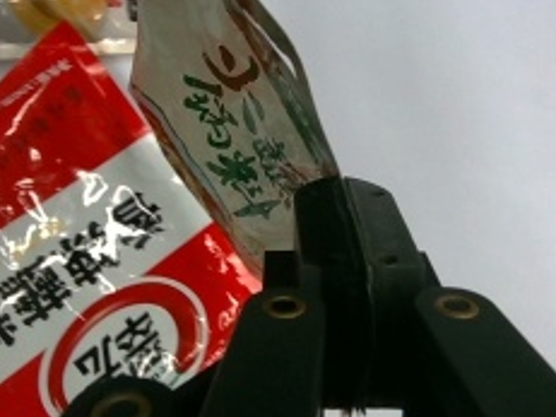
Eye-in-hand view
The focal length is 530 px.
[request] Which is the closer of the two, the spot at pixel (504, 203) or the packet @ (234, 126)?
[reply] packet @ (234, 126)
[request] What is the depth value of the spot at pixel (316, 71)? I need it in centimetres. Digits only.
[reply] 31.6
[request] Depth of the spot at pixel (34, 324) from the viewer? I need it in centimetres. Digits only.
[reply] 25.2
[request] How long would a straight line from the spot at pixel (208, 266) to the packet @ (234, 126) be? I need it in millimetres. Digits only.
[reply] 155
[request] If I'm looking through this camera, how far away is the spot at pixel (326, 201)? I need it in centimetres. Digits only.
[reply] 10.8
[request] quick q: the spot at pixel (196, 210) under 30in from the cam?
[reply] yes
